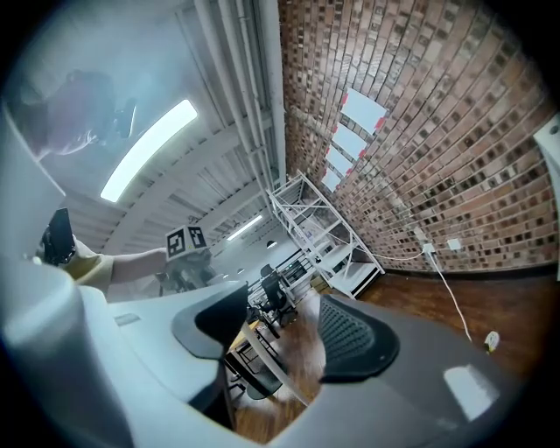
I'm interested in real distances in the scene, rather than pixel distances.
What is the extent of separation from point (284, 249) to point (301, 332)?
2.83 metres

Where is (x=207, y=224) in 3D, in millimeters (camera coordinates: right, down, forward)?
(-1764, 121, 2956)

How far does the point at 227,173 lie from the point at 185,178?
96.3 centimetres

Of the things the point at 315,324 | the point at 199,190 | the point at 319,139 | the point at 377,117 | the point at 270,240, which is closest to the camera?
the point at 377,117

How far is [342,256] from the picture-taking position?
1.68 m

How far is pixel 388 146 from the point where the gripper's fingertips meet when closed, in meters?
1.05

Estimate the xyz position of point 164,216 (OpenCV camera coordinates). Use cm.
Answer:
(-226.5, -5.6, 210.0)

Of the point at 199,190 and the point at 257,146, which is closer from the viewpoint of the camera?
the point at 257,146

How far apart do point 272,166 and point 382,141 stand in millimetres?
2618

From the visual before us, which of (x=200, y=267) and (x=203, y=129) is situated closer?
(x=200, y=267)

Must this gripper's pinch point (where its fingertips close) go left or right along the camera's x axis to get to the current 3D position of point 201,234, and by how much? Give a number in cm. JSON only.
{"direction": "left", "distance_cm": 19.6}

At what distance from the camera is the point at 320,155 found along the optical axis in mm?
1351

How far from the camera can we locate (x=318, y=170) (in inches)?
62.32

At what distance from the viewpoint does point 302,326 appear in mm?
1737

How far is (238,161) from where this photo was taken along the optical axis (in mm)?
2350

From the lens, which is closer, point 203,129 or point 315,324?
point 203,129

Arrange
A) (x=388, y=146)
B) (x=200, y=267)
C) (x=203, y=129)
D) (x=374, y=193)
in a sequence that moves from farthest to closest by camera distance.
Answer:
(x=203, y=129) → (x=374, y=193) → (x=388, y=146) → (x=200, y=267)

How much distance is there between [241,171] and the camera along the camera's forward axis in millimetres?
2635

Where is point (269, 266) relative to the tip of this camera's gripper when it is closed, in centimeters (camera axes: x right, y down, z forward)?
(-22.8, 87.9, 242.2)

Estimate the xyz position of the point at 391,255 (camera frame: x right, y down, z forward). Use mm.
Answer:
(1275, 422, 1236)

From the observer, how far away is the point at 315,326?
1533 mm

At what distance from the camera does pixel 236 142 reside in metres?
1.64

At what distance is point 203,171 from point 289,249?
3.37m

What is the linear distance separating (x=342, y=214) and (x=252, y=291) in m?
3.43

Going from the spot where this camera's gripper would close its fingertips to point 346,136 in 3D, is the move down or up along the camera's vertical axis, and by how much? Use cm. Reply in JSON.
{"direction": "up", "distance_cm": 72.7}

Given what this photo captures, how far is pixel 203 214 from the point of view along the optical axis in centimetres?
295.5

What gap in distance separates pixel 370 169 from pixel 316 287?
2569mm
